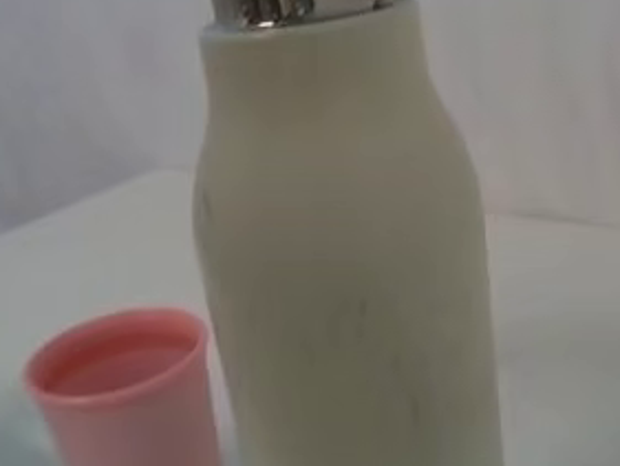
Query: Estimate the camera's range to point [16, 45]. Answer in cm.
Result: 88.8 cm.
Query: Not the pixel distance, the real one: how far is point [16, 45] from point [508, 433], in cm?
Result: 69.3 cm.
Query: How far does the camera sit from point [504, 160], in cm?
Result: 59.4 cm.
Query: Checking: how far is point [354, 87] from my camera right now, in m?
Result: 0.179 m.
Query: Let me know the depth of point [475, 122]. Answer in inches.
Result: 23.5 in.
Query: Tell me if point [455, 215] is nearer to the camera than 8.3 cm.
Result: No.
